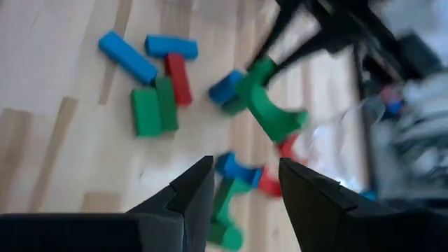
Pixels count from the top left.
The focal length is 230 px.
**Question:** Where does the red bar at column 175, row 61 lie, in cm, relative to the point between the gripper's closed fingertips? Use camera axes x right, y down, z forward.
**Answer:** [-8.8, -11.1, 21.4]

